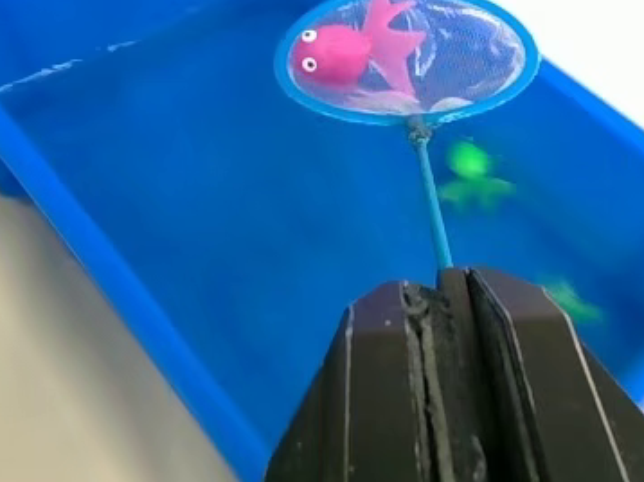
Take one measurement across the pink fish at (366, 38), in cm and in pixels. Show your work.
Real span ≈ 3.6 cm
Opposite edges: (301, 34), (419, 43)
Span in the image = sqrt((419 - 301)^2 + (43 - 34)^2) = 118 px
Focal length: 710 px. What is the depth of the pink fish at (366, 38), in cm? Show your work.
Distance = focal length * real span / span in the image = 710 * 3.6 / 118 = 21.7 cm
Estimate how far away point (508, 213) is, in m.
0.298
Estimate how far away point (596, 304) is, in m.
0.280
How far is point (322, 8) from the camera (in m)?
0.223
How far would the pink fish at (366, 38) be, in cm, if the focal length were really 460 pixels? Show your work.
Distance = focal length * real span / span in the image = 460 * 3.6 / 118 = 14.0 cm
